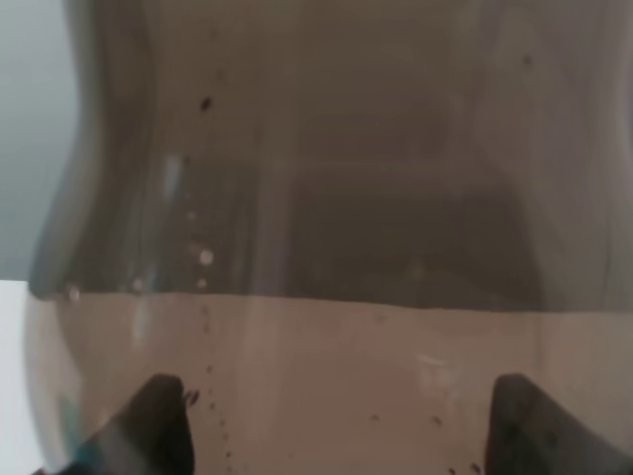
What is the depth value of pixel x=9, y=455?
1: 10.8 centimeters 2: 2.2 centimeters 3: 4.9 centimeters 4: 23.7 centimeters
4
